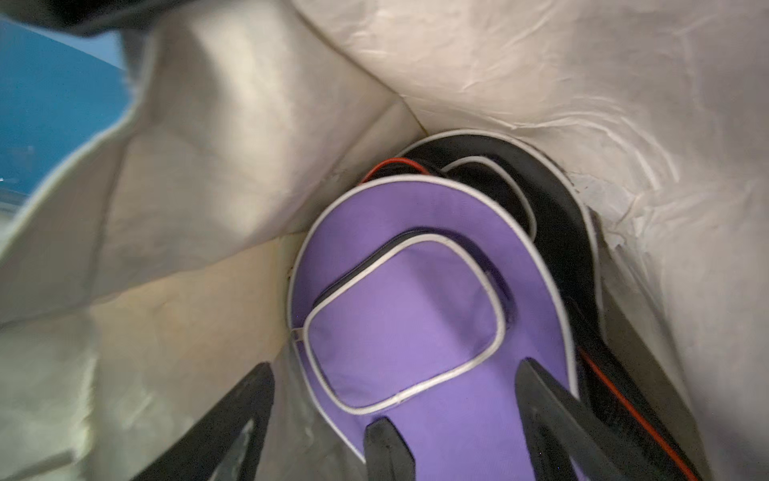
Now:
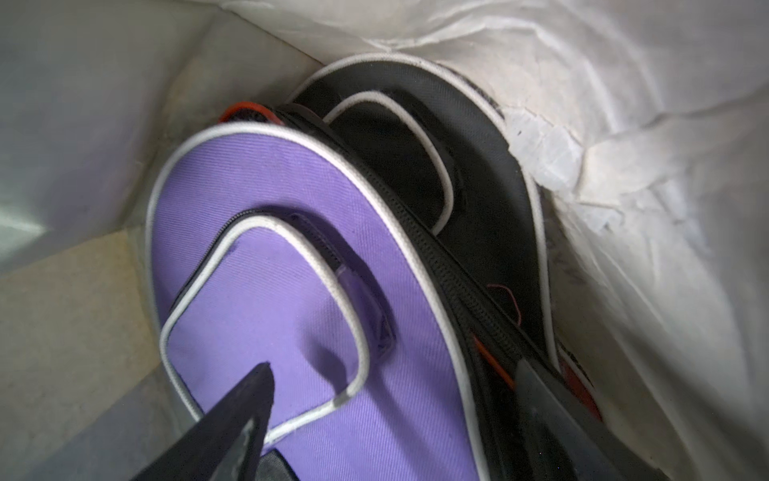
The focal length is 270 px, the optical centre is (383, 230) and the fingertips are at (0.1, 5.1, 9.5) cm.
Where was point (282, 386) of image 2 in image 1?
[418, 357]
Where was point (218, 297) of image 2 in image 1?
[371, 288]
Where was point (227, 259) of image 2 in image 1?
[390, 261]
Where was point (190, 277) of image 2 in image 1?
[348, 273]
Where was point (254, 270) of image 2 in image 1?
[414, 269]
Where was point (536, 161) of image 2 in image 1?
[600, 202]
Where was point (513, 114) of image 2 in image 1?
[579, 178]
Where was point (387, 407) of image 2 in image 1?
[506, 369]
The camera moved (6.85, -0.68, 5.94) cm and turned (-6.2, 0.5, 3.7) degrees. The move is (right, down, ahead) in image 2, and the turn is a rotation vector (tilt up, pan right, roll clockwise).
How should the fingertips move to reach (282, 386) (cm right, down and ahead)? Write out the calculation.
Match in image 1: (418, 357)
Lens distortion: small
With the camera's turn undone = (418, 357) rotated by (6.2, -0.5, -3.7) degrees = (421, 321)
Parallax in x = 421 − 282 = 139 px
Pixels from centre = 421 − 383 = 38 px
Depth = (focal length × move right − pixels from centre × move ahead) ÷ parallax = (270 × 6.85 − 38 × 5.94) ÷ 139 = (1849.5 − 225.72) ÷ 139 = 1623.78 ÷ 139 = 11.7 cm
Right of the camera ≈ -4.4 cm
Down from the camera ≈ 6.3 cm
From the fingertips = (right, down, depth) − fingertips = (-4.4, 6.3, 11.7) − (0.1, 5.1, 9.5) = (-4.5, 1.2, 2.2) cm
Between the fingers? no
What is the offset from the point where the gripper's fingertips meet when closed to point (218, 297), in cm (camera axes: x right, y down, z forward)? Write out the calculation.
Match in image 1: (371, 288)
Lens distortion: small
With the camera's turn undone = (371, 288) rotated by (6.2, -0.5, -3.7) degrees = (372, 259)
Parallax in x = 372 − 218 = 154 px
Pixels from centre = 372 − 383 = -11 px
Depth = (focal length × move right − pixels from centre × move ahead) ÷ parallax = (270 × 6.85 − (-11) × 5.94) ÷ 154 = (1849.5 − (-65.34)) ÷ 154 = 1914.84 ÷ 154 = 12.4 cm
Right of the camera ≈ -7.6 cm
Down from the camera ≈ 2.9 cm
From the fingertips = (right, down, depth) − fingertips = (-7.6, 2.9, 12.4) − (0.1, 5.1, 9.5) = (-7.7, -2.2, 2.9) cm
Between the fingers? no
